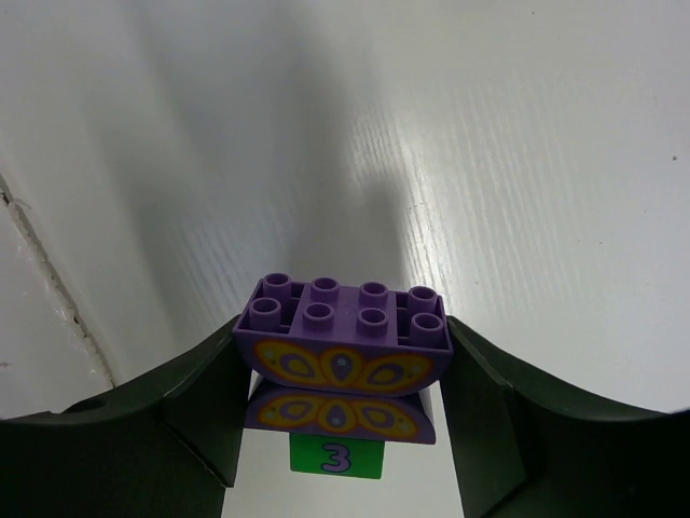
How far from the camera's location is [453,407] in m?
0.122

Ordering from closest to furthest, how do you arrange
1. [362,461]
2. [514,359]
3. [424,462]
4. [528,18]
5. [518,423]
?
1. [518,423]
2. [514,359]
3. [362,461]
4. [528,18]
5. [424,462]

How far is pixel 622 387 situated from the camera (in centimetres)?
21.4

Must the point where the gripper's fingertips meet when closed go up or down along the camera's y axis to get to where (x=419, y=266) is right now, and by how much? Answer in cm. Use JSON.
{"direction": "up", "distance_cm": 2.1}

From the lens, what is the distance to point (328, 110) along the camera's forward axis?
0.558 ft

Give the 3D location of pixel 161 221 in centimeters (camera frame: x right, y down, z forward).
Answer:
(-8.1, -1.8, 17.8)

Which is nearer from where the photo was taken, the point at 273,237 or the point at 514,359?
the point at 514,359

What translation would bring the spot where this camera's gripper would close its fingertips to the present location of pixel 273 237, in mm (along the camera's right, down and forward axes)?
(-31, -33, 34)

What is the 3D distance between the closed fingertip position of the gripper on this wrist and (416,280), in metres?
0.055

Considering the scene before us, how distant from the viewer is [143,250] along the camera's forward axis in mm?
181

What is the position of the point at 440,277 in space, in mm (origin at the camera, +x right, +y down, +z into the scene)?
(39, 6, 192)

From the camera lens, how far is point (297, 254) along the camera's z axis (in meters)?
0.185

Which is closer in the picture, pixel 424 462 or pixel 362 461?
pixel 362 461

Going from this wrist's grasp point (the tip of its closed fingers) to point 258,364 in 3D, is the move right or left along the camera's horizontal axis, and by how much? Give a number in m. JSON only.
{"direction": "left", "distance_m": 0.025}

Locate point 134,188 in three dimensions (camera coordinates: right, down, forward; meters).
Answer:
(-0.090, -0.031, 0.174)

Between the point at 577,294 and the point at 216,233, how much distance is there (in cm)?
16.7

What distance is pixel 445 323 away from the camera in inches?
4.95

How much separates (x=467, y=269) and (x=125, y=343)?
159mm

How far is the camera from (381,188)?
180 mm

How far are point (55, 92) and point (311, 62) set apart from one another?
10.0 cm

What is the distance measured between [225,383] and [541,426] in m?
0.076

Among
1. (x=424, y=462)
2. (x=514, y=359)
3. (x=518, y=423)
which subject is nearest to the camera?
(x=518, y=423)

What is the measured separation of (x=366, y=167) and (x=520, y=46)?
0.255 feet

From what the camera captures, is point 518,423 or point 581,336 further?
point 581,336

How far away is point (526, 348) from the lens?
8.04 inches

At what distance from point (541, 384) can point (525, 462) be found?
1.7 centimetres

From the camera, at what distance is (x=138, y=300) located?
0.611 feet
